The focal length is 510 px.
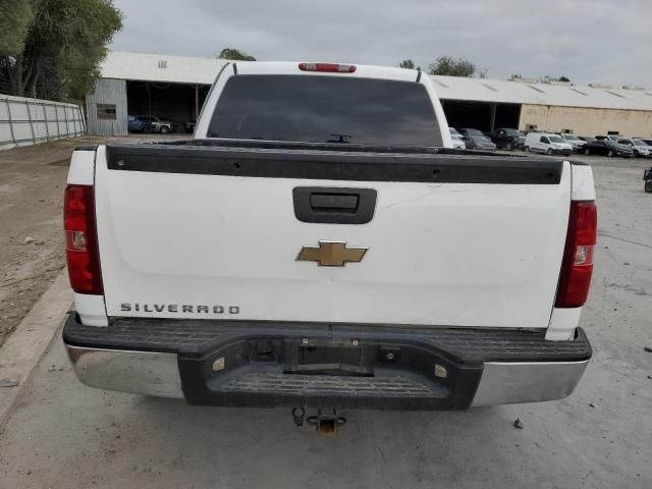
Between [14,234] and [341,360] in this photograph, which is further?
[14,234]

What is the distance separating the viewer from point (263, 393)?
216cm

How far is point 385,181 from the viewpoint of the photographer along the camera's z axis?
2121 mm

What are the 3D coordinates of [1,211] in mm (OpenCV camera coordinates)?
(-5834, -595, 9234)

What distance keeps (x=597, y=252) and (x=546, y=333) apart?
20.4 feet

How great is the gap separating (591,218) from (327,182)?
1133mm

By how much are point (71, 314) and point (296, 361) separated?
109 cm

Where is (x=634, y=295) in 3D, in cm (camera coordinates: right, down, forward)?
(343, 57, 572)

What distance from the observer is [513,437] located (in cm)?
309

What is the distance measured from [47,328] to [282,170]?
311cm

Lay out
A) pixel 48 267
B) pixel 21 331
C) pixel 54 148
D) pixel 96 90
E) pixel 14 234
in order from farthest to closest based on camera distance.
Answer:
pixel 96 90 > pixel 54 148 > pixel 14 234 > pixel 48 267 > pixel 21 331

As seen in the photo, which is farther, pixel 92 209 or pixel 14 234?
pixel 14 234

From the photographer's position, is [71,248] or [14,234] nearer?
[71,248]

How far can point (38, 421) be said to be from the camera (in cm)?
303

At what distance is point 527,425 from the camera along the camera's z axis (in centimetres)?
322

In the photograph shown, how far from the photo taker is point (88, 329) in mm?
2246

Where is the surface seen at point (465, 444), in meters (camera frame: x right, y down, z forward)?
(0.81, 1.17, 2.99)

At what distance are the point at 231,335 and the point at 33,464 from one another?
144 cm

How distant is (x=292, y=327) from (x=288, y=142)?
6.16 ft

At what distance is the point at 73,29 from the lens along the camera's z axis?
85.5 ft

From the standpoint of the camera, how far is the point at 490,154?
3.04 m

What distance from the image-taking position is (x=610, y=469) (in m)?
2.81

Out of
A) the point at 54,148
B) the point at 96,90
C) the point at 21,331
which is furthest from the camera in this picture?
the point at 96,90
